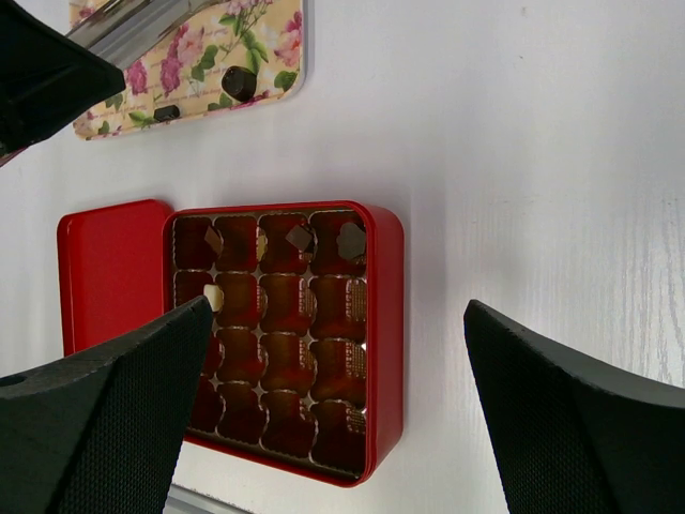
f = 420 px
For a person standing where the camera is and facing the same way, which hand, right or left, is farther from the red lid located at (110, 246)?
right
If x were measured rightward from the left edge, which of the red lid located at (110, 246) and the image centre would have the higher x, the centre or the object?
the centre
